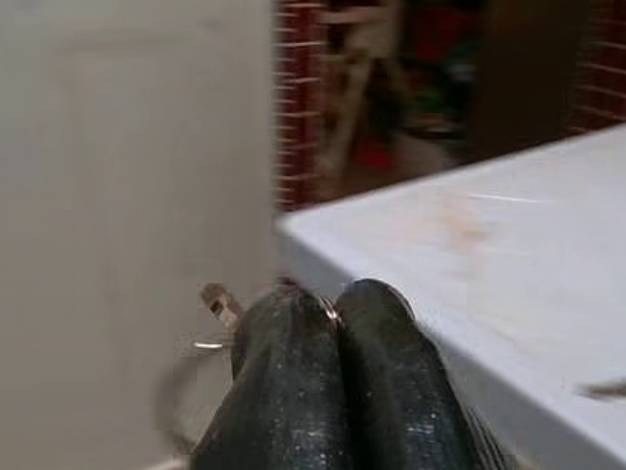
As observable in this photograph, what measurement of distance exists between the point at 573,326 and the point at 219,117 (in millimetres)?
630

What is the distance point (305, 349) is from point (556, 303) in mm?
373

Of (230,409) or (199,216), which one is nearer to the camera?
(230,409)

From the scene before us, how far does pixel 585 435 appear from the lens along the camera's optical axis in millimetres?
302

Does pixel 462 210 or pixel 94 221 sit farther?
pixel 94 221

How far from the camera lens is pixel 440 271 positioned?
1.455ft

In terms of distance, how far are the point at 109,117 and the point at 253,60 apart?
21.8cm

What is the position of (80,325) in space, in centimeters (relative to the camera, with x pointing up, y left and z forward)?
(-13.3, 34.3, 88.8)

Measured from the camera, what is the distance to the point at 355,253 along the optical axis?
46.7 centimetres

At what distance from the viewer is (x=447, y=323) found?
385 mm

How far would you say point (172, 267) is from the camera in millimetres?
933

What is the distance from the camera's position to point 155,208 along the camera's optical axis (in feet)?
2.920

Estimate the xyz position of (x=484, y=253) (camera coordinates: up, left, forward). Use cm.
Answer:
(-1.4, -12.6, 47.2)

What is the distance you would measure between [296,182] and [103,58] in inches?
12.94

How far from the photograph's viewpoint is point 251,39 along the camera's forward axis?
0.887m

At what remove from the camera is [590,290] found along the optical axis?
1.403 ft

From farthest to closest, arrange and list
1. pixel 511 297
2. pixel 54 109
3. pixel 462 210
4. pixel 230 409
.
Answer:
pixel 54 109 > pixel 462 210 > pixel 511 297 > pixel 230 409
